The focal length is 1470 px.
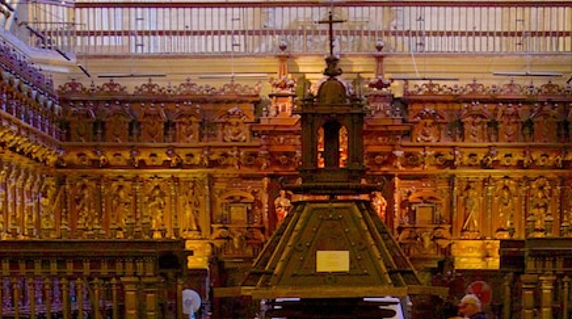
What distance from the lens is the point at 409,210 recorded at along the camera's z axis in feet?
76.4

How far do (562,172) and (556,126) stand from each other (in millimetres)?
746

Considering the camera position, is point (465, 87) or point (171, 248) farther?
point (465, 87)

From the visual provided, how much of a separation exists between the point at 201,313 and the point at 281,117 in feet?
18.3

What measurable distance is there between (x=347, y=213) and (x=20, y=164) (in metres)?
12.6

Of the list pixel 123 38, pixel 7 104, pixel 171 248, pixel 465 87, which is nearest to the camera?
pixel 171 248

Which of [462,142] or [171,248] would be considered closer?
[171,248]

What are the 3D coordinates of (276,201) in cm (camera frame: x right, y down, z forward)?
(-15, 66, 2316)

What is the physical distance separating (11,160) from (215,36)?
414 inches

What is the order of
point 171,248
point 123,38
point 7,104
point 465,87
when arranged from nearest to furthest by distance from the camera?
point 171,248, point 7,104, point 465,87, point 123,38

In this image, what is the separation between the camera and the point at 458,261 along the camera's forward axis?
2315cm

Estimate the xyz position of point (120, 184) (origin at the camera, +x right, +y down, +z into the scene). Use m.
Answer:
(-2.65, 0.39, 23.67)

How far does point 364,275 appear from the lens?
941cm

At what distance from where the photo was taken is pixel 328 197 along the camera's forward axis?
406 inches

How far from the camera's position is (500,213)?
23.4m

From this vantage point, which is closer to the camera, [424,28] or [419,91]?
[419,91]

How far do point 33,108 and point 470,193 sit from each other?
6981 millimetres

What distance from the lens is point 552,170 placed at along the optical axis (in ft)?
76.7

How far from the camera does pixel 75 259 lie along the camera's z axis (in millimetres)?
7301

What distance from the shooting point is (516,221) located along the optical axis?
2349 centimetres

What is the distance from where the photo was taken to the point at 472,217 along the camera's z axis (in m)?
23.4

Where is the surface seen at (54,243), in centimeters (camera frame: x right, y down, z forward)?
(-114, 41, 729)

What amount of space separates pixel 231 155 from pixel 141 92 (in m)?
1.82
